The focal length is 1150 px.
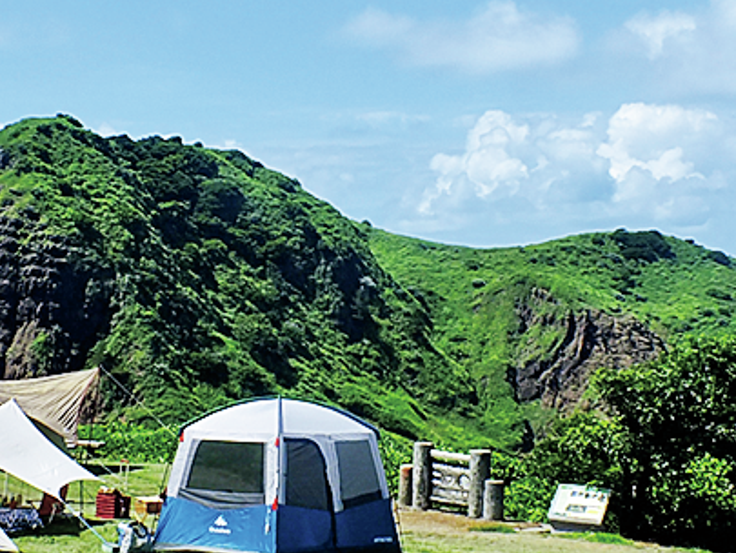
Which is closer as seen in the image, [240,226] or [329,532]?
[329,532]

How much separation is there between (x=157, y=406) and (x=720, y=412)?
31.1 m

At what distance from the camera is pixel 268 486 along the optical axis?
1835 centimetres

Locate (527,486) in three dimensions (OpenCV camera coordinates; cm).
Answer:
(375, 493, 2720)

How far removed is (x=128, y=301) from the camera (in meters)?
57.0

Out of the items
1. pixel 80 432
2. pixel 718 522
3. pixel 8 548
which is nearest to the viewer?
pixel 8 548

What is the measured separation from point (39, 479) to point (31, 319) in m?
36.3

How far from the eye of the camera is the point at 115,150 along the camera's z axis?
259 feet

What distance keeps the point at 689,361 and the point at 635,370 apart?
114 cm

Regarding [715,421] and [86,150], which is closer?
[715,421]

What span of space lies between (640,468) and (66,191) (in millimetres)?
47259

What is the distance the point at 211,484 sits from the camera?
741 inches

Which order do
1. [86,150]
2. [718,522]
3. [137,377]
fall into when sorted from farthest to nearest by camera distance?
[86,150] > [137,377] > [718,522]

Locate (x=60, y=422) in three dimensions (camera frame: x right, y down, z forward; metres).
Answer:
(-8.36, 3.98, 31.22)

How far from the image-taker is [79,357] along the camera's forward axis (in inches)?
2160

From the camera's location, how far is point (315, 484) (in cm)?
1865

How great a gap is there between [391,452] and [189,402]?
19.1m

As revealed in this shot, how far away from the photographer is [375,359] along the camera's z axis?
77.8 meters

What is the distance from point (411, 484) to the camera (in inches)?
1031

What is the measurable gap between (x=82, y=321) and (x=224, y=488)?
38.8 metres

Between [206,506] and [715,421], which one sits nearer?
[206,506]

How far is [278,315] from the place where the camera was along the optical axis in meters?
72.3

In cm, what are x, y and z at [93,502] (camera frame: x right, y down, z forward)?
(-590, 486, 2471)
